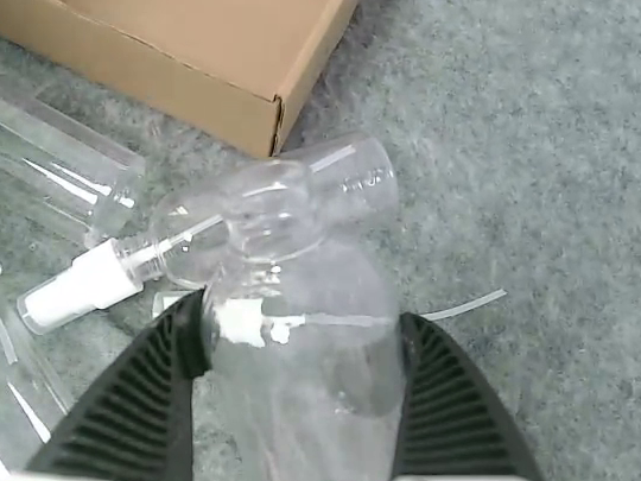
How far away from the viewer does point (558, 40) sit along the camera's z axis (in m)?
0.287

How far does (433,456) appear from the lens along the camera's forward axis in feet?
0.287

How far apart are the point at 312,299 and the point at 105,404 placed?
5.0cm

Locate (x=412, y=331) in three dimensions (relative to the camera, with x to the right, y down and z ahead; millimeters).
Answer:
(21, 21, 123)

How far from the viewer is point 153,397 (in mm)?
99

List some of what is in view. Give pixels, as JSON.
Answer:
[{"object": "clear bottle", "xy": [311, 365]}]

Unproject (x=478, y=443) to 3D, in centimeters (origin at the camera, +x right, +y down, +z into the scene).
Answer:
(2.6, 3.3, 8.9)

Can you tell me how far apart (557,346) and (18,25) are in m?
0.272

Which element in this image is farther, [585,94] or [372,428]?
[585,94]

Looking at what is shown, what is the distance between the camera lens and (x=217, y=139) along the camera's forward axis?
24.4 cm

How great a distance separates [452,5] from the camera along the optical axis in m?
0.285

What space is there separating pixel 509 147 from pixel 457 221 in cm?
4.9

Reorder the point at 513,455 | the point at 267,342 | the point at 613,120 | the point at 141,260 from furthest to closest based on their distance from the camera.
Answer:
the point at 613,120 > the point at 141,260 > the point at 267,342 > the point at 513,455

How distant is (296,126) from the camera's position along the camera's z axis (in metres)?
0.252

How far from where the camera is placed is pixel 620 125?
27.7 centimetres

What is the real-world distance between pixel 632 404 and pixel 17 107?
0.937 ft

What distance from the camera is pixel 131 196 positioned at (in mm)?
232

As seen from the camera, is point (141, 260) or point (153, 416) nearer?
point (153, 416)
